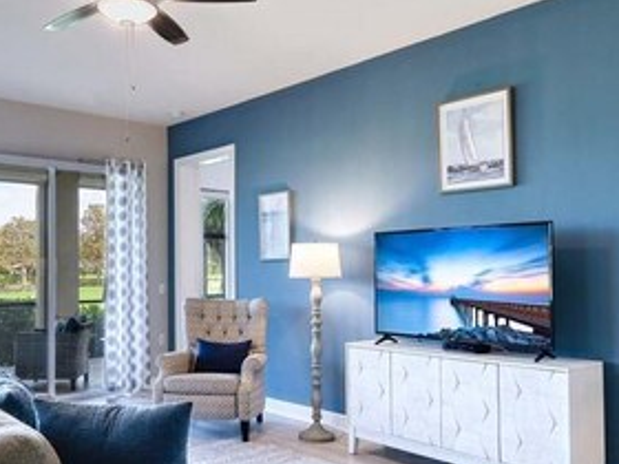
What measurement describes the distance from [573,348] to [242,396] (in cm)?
222

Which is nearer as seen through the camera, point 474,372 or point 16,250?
point 474,372

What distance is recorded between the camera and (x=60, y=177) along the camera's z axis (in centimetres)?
604

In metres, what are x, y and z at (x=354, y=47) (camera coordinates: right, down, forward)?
(0.30, -1.33, 4.74)

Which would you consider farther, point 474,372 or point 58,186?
point 58,186

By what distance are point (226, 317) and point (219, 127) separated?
2020mm

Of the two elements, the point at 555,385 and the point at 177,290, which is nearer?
the point at 555,385

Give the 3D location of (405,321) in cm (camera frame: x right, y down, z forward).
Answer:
(62, 62, 442)

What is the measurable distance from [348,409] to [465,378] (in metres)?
1.09

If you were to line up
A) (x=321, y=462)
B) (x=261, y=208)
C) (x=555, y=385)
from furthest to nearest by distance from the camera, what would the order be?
(x=261, y=208) → (x=321, y=462) → (x=555, y=385)

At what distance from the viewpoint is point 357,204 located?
16.7 ft

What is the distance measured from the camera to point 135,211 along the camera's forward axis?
6415mm

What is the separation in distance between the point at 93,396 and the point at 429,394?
136 inches

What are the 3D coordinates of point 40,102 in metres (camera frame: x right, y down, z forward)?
(-2.56, -1.22, 5.82)

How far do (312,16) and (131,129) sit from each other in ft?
10.3

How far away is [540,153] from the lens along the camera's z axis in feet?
13.3

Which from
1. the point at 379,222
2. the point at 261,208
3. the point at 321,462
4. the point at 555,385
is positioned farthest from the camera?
the point at 261,208

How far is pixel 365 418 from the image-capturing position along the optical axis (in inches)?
170

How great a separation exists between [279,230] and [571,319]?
103 inches

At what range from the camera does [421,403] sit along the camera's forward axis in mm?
3984

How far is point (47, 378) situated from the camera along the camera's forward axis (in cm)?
585

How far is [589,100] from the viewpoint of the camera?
12.7 feet

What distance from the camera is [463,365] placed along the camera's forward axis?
3790 millimetres
